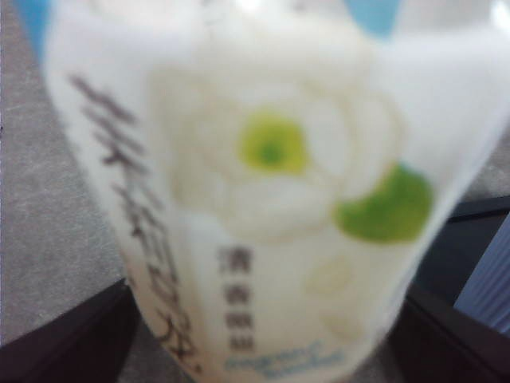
the bottle near 271,200 depth (from camera) (m): 0.181
L/R offset to the bottle near 271,200 (m; use signs: + is right): 0.004
